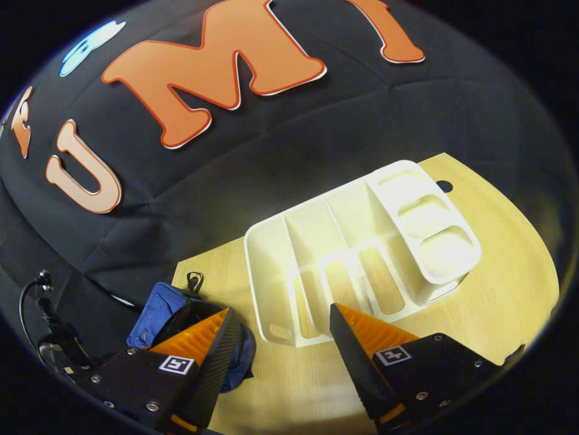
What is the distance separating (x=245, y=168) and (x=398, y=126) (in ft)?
1.304

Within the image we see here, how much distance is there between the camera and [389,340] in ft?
0.264

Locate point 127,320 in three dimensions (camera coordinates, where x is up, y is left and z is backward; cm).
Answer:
(-45.6, 62.1, -49.9)

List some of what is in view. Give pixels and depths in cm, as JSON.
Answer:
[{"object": "white bookshelf", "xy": [360, 256], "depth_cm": 41.7}]

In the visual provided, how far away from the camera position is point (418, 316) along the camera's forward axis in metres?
0.261

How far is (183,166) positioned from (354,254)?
44.0 centimetres

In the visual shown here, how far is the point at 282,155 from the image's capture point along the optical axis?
43.1 cm

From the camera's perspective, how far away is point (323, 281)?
0.410 meters

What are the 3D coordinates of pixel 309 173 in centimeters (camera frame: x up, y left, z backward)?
(12.4, -5.1, -48.8)

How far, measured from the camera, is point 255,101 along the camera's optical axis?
0.317 m

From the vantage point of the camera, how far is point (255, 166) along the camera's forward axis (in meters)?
0.442

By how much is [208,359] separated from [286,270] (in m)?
0.388

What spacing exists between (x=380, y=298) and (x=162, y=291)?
53.9cm

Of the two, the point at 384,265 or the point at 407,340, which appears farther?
the point at 384,265

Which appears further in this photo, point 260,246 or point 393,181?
point 260,246

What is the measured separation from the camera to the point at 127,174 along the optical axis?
0.359 m

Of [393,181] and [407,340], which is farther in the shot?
[393,181]

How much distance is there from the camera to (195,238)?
0.616 meters
